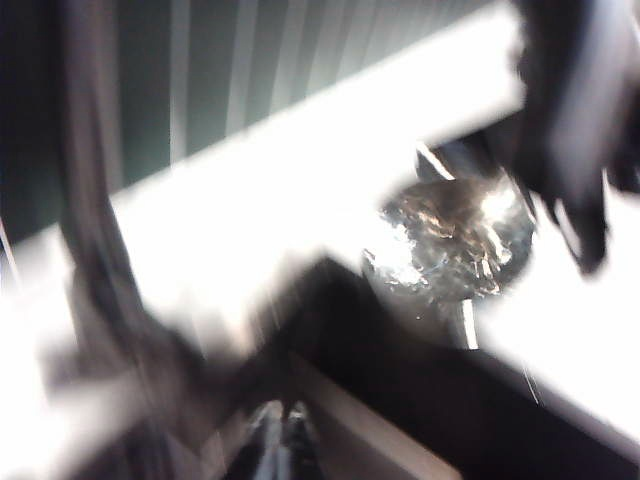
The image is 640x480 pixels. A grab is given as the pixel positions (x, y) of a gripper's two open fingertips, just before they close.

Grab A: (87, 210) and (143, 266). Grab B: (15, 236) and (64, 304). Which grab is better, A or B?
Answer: A

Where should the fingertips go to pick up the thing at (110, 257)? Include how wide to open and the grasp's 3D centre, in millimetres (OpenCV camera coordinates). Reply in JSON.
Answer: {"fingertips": [[25, 261], [161, 231]], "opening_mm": 73, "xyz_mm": [-136, 2, 269]}

